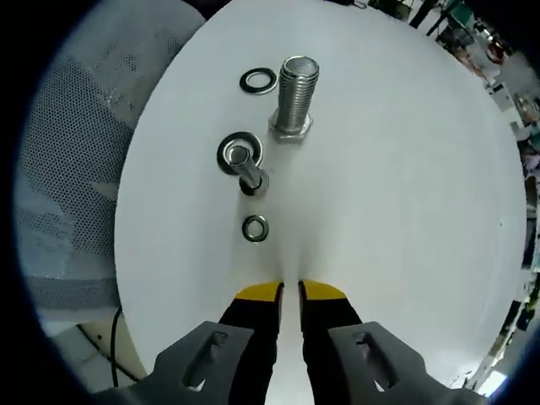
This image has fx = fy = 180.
Can you work out the 3D position of the thin stud relative to the camera? Please use x right, y down, z forward and give the numbers in millimeters. -> (-16, -15, 75)
pos of the small washer relative to cam, x right, y down, z forward, in millimeters -> (-19, 18, 124)
